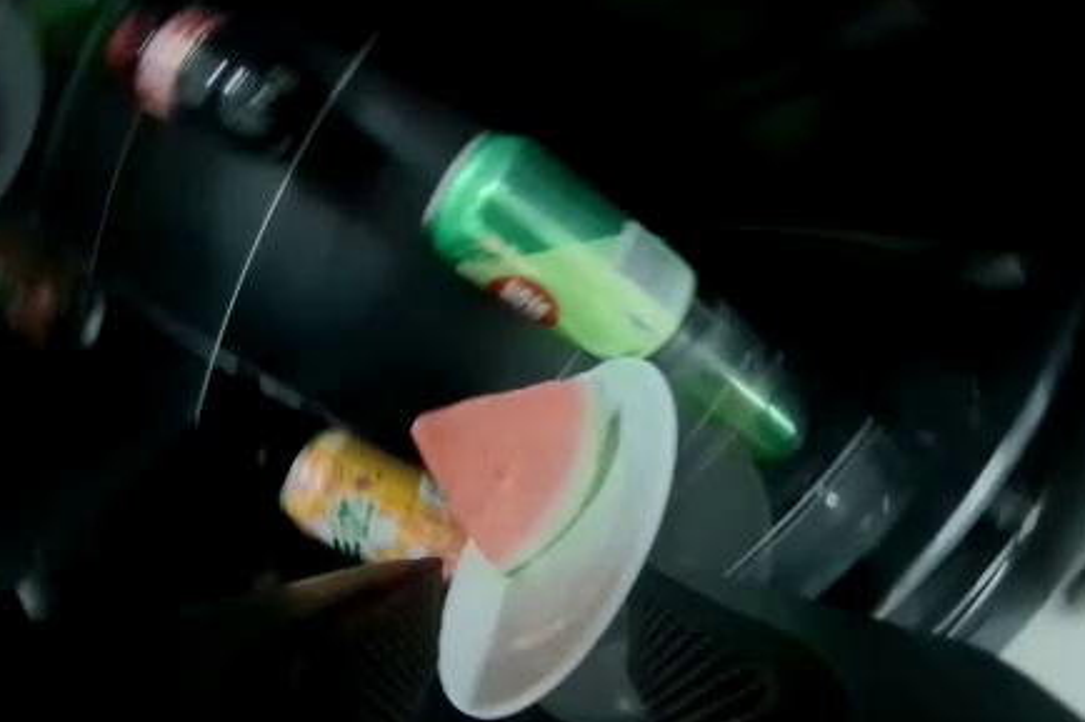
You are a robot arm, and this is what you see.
In camera coordinates, the green can near x=508, y=218 has a depth of 13 cm.
The estimated width of the green can near x=508, y=218 is 6 cm.
The actual length of the green can near x=508, y=218 is close to 11 cm.
